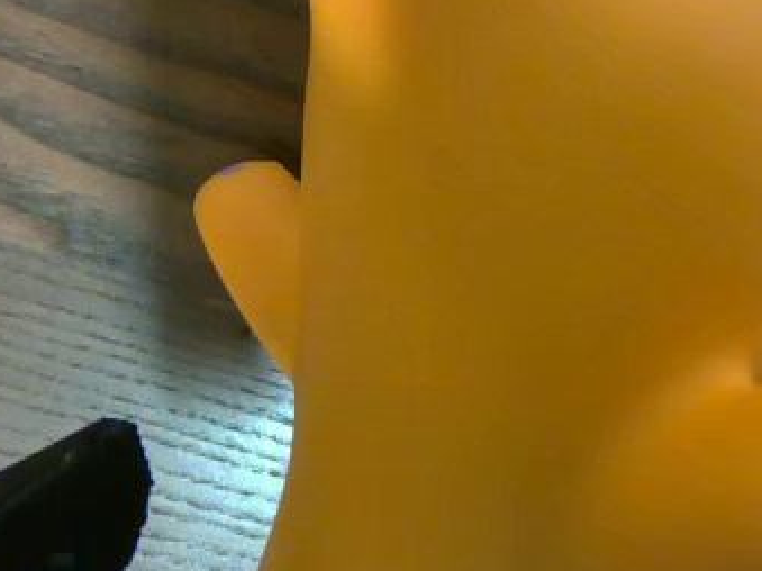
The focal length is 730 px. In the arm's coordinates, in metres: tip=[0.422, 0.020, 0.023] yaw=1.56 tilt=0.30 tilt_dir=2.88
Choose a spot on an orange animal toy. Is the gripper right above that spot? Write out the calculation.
Orange animal toy: at (522, 282)
Where the gripper would land: (472, 462)
Gap right in the image ~ 0.003 m
Gap up in the image ~ 0.029 m
Image right, in the arm's axes = (cos(yaw), sin(yaw)) = (cos(1.56), sin(1.56)) = (0.011, 1.000)
Image up, in the arm's axes = (-sin(yaw), cos(yaw)) = (-1.000, 0.011)
Move = gap right * image right + gap up * image up = 0.003 * (0.011, 1.000) + 0.029 * (-1.000, 0.011) = (-0.029, 0.003) m
Target = tip + move = (0.422, 0.020) + (-0.029, 0.003) = (0.393, 0.023) m
Distance to move = sqrt((-0.029)**2 + 0.003**2) = 0.029 m
Lined up (within 0.02 m)? 0.029 >= 0.02, so no
